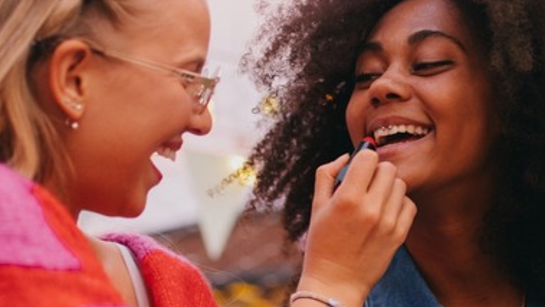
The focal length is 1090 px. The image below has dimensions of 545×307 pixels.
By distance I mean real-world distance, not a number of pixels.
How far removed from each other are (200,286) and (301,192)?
2.22ft

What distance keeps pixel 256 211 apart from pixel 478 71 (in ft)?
2.57

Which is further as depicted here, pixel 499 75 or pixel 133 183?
pixel 499 75

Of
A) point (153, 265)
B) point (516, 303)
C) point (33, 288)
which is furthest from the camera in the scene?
point (516, 303)

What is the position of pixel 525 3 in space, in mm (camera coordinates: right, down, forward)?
(518, -307, 2192)

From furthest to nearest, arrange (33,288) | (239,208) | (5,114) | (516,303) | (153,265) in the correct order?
(239,208), (516,303), (153,265), (5,114), (33,288)

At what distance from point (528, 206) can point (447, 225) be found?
0.17 m

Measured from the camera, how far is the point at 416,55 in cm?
216

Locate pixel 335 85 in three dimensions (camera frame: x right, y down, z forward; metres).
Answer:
(0.14, -0.15, 2.44)

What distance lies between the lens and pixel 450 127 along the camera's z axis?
2.10 metres

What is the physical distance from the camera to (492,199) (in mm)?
2283

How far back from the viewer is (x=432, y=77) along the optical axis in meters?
2.12

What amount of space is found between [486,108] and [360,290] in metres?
0.70

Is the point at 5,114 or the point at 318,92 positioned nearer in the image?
the point at 5,114

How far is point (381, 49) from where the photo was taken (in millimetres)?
2213

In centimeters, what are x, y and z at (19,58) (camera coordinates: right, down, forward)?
(-35, -13, 157)

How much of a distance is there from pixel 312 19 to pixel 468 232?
61 centimetres

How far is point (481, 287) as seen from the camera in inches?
89.1

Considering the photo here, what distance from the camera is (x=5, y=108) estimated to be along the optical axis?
1.57m

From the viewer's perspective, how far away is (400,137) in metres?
2.11

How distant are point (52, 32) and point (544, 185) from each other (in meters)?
1.09

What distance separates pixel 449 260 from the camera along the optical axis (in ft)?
7.44

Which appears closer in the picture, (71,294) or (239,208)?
(71,294)
